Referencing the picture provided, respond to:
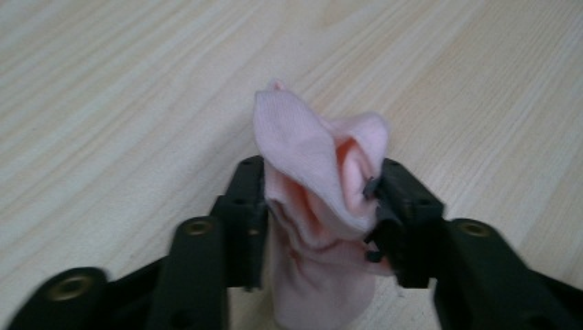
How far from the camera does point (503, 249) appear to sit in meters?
0.063

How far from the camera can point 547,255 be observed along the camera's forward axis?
0.128 meters

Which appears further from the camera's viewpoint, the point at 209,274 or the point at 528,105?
the point at 528,105

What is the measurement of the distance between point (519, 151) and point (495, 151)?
0.48 inches

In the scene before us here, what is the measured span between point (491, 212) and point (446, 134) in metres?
0.040

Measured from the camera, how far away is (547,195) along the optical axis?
13.6 cm

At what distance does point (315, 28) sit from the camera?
152 millimetres

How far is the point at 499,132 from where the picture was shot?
0.472 ft

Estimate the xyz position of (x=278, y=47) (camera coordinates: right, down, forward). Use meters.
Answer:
(-0.007, -0.058, 0.147)

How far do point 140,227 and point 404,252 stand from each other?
0.097 metres

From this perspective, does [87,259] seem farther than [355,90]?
No

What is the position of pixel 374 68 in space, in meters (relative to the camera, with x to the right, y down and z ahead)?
(0.041, -0.048, 0.149)

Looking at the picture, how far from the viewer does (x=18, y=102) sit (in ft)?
0.416

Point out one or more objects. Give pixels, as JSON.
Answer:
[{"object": "crumpled pink cloth", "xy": [316, 180]}]

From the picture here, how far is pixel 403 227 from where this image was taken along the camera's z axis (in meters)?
0.074

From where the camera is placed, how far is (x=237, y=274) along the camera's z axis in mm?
73

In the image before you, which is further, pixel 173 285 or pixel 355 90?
pixel 355 90

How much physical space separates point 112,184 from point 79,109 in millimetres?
38
